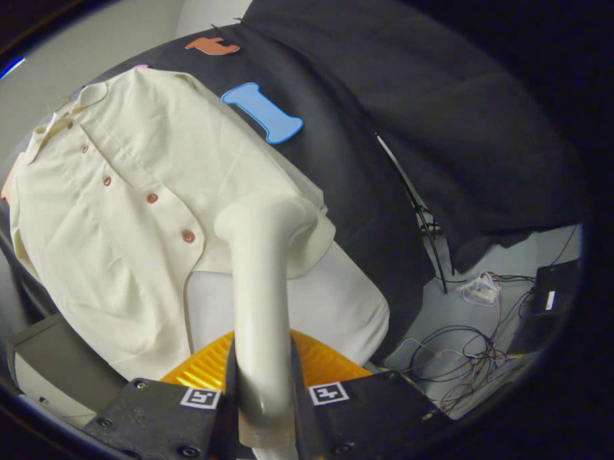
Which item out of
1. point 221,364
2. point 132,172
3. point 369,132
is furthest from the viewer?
point 369,132

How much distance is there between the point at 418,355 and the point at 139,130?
5.423ft

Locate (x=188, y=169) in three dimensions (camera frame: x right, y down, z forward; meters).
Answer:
(-0.143, -0.090, 0.236)

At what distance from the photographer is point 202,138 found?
0.242 meters

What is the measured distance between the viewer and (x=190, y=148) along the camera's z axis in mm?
238

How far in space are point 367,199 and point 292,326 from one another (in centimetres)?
61.8

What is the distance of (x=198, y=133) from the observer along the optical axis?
0.791 ft

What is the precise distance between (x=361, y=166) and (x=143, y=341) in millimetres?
794

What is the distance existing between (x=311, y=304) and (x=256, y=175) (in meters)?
0.185

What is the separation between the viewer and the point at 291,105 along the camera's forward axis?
66.8 cm

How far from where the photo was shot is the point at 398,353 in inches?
43.31

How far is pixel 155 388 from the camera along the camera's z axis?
1.86 inches

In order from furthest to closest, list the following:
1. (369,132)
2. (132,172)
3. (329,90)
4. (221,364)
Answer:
(369,132) → (329,90) → (132,172) → (221,364)

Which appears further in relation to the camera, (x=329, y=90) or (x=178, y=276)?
(x=329, y=90)

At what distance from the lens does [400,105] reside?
0.621 meters

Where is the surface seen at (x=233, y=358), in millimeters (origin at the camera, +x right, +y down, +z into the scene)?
(-36, 80, 95)

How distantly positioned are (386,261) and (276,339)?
81.2cm

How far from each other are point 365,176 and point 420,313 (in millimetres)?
1039

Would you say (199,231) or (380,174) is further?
(380,174)

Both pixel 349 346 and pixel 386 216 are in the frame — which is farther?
pixel 386 216

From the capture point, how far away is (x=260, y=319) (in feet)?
0.360

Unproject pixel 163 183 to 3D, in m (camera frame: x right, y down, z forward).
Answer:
(-0.173, -0.069, 0.224)

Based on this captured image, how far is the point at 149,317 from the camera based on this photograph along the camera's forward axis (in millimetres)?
192
